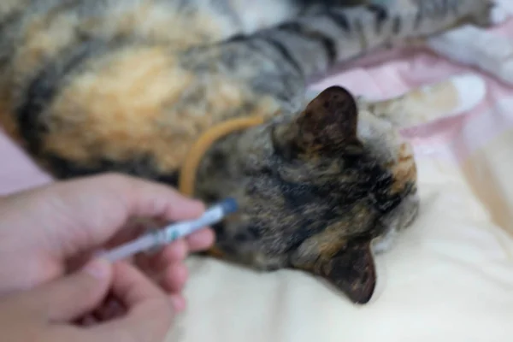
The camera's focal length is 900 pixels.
The camera depth at the blue applicator tube is 41.8 centimeters.
The camera depth at the orange collar is 47.9 centimeters.
The camera depth at the point at x=498, y=291 is 44.2 centimeters.
The camera depth at the point at x=427, y=2 is 59.8 centimeters.
The camera depth at the point at x=162, y=261 is 43.2 centimeters.
The camera depth at the point at x=446, y=245 is 46.2 centimeters.
